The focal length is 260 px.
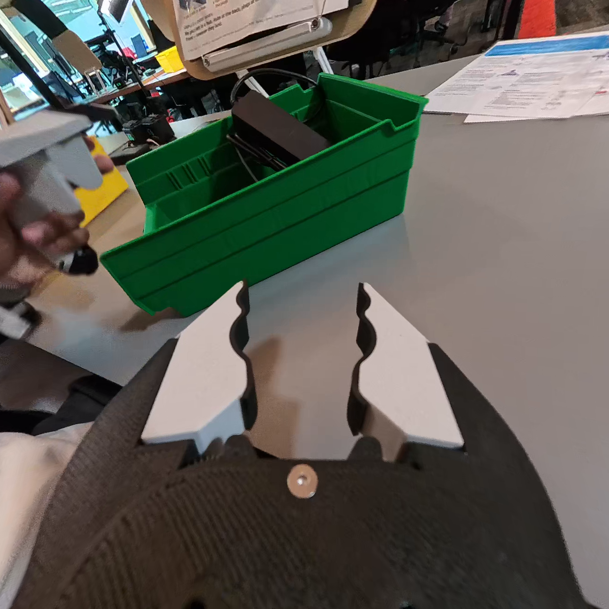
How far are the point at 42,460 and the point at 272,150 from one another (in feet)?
1.220

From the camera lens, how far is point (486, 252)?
0.223 meters

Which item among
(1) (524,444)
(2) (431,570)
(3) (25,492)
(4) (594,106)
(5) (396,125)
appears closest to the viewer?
(2) (431,570)

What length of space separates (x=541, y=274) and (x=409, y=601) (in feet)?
0.794

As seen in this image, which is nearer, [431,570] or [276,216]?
[431,570]

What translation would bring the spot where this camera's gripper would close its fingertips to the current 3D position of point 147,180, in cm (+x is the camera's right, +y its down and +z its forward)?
(-20.7, -14.8, 18.3)

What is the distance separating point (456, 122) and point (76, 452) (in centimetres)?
50.6

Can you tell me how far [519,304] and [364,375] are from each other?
18.1cm

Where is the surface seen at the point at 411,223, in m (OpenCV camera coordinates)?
(0.113, -0.085, 0.270)

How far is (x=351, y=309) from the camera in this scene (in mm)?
226

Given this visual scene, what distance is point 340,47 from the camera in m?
1.800

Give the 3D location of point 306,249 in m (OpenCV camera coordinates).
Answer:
(0.002, -0.057, 0.265)

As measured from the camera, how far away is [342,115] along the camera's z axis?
0.320 metres

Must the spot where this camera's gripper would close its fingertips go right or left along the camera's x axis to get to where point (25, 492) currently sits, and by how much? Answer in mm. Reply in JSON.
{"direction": "left", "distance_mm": 197}

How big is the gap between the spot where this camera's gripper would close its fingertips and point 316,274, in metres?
0.112

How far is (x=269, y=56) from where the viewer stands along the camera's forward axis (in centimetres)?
38.4

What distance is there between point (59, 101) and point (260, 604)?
204.0 cm

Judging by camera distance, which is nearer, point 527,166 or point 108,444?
point 108,444

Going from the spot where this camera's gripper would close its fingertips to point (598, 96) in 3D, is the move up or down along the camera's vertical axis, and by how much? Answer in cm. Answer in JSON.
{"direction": "up", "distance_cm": 23.9}

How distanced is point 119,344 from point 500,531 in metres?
0.333

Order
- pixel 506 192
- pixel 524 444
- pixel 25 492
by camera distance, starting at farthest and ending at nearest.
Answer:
pixel 506 192 > pixel 25 492 > pixel 524 444

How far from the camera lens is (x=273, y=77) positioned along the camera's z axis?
193.0 centimetres

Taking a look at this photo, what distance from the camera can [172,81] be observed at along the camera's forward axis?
1.775m

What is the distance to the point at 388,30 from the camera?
1690 millimetres

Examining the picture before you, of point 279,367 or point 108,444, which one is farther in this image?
point 279,367

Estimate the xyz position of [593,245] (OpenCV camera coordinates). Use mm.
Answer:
(227, -47, 200)

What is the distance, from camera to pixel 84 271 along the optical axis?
0.273 metres
